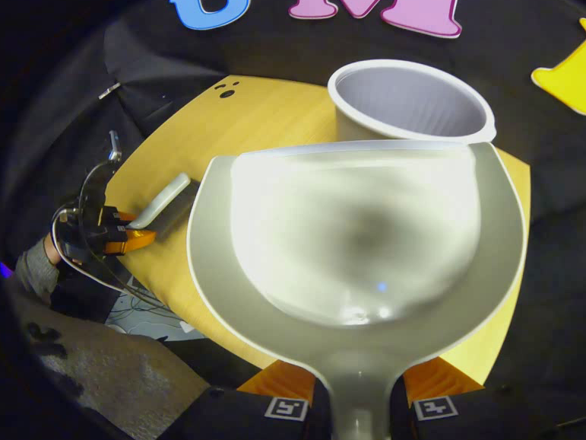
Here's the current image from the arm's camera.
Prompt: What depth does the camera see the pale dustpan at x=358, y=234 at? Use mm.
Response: 162 millimetres

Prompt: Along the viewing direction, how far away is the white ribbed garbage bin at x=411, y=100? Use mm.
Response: 361 millimetres

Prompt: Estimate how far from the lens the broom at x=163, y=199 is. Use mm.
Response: 392 millimetres

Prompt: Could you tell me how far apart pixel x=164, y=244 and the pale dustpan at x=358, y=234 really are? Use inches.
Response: 18.5 inches

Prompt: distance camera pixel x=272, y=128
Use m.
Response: 0.617 metres

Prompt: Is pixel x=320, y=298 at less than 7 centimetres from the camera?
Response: Nope

